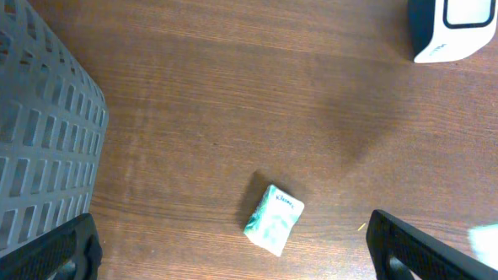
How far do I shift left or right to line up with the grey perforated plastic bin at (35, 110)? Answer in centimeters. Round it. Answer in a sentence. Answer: The left/right gap between the gripper fingers and the grey perforated plastic bin at (35, 110) measures 16 cm left.
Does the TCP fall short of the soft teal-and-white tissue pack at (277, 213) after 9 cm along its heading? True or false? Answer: True
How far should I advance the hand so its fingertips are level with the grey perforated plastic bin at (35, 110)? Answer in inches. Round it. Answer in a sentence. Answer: The forward offset of the grey perforated plastic bin at (35, 110) from the gripper's fingertips along the gripper's pointing direction is 5 in.
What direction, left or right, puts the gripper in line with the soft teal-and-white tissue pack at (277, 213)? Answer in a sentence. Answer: Relative to the end effector, the soft teal-and-white tissue pack at (277, 213) falls on the right.
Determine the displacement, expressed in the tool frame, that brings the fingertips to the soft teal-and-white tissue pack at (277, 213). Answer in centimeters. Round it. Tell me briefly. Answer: Shift 6 cm right, 18 cm down and 20 cm forward.
